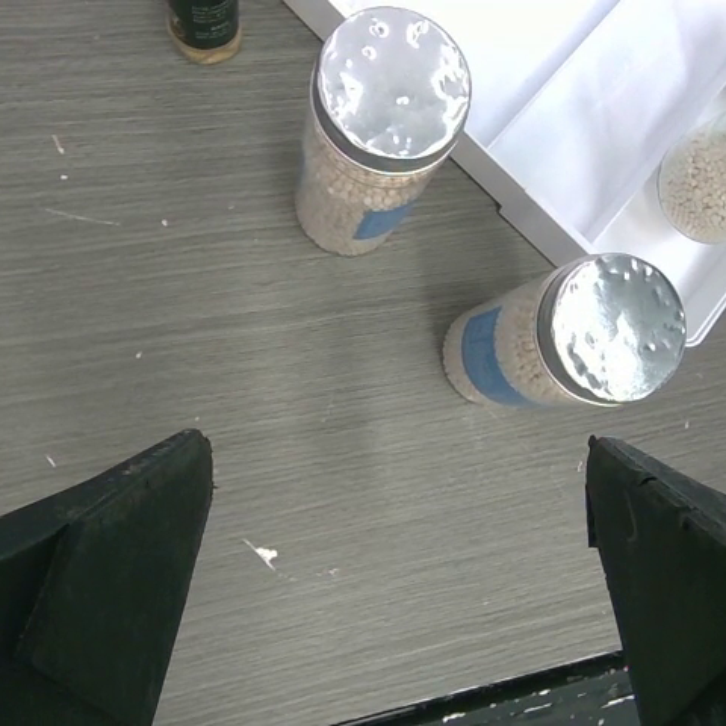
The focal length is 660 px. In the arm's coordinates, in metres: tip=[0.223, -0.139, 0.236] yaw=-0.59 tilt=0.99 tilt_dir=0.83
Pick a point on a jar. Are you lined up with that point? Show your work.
Jar: at (392, 74)
Spot straight below the gripper: (309, 438)
Gap right in the image ≈ 0.012 m
Gap up in the image ≈ 0.127 m
Image right, in the arm's axes = (cos(yaw), sin(yaw)) = (cos(-0.59), sin(-0.59)) = (0.831, -0.556)
Image up, in the arm's axes = (-sin(yaw), cos(yaw)) = (0.556, 0.831)
Move = gap right × image right + gap up × image up = 0.012 × (0.831, -0.556) + 0.127 × (0.556, 0.831) = (0.081, 0.099) m
New position = tip + move = (0.223, -0.139) + (0.081, 0.099) = (0.304, -0.040) m
Length of the move = √(0.081² + 0.099²) = 0.128 m
Lined up (within 0.02 m)? 0.128 ≥ 0.02, so no
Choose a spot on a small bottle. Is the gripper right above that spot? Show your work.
Small bottle: at (206, 31)
Spot straight below the gripper: (309, 438)
Gap right in the image ≈ -0.060 m
Gap up in the image ≈ 0.205 m
Image right, in the arm's axes = (cos(yaw), sin(yaw)) = (cos(-0.59), sin(-0.59)) = (0.831, -0.556)
Image up, in the arm's axes = (-sin(yaw), cos(yaw)) = (0.556, 0.831)
Move = gap right × image right + gap up × image up = -0.060 × (0.831, -0.556) + 0.205 × (0.556, 0.831) = (0.064, 0.204) m
New position = tip + move = (0.223, -0.139) + (0.064, 0.204) = (0.287, 0.065) m
Length of the move = √(0.064² + 0.204²) = 0.214 m
Lined up (within 0.02 m)? 0.214 ≥ 0.02, so no
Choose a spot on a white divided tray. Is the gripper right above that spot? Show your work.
White divided tray: at (602, 74)
Spot straight below the gripper: (309, 438)
Gap right in the image ≈ 0.178 m
Gap up in the image ≈ 0.227 m
Image right, in the arm's axes = (cos(yaw), sin(yaw)) = (cos(-0.59), sin(-0.59)) = (0.831, -0.556)
Image up, in the arm's axes = (-sin(yaw), cos(yaw)) = (0.556, 0.831)
Move = gap right × image right + gap up × image up = 0.178 × (0.831, -0.556) + 0.227 × (0.556, 0.831) = (0.274, 0.090) m
New position = tip + move = (0.223, -0.139) + (0.274, 0.090) = (0.497, -0.049) m
Length of the move = √(0.274² + 0.090²) = 0.288 m
Lined up (within 0.02 m)? 0.288 ≥ 0.02, so no
